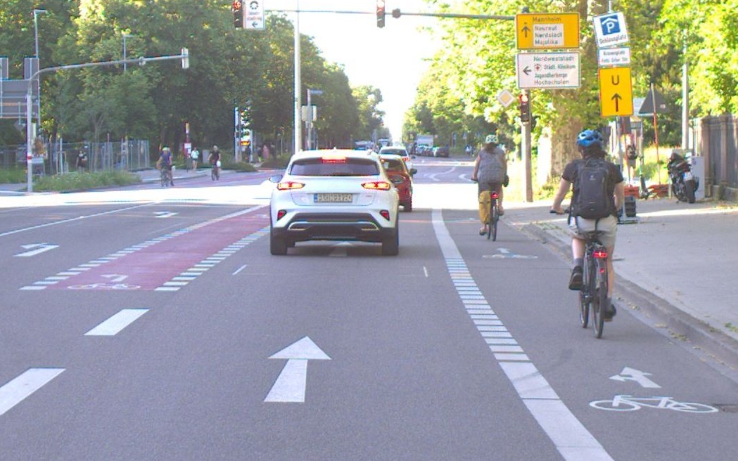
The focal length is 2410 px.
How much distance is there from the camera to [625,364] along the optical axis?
18172 mm

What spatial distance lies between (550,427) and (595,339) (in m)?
6.21

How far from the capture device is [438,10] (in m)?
69.8

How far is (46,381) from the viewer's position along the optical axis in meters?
16.0

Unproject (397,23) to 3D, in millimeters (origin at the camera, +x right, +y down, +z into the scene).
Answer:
(844, -5945, 69677)

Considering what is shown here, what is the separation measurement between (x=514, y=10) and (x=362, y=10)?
472 centimetres

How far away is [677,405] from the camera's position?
15447mm

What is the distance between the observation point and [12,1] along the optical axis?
66.7 m

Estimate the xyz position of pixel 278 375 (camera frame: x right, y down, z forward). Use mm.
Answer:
(-635, 1004, 16807)

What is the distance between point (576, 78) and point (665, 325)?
157ft

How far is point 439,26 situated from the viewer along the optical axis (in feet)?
242

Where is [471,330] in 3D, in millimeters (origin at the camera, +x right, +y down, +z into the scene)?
(887, 867, 21061)

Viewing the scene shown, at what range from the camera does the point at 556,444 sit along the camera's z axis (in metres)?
13.1

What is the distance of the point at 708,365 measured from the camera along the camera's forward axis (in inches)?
712

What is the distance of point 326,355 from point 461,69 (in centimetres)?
5551

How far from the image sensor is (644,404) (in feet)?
50.4
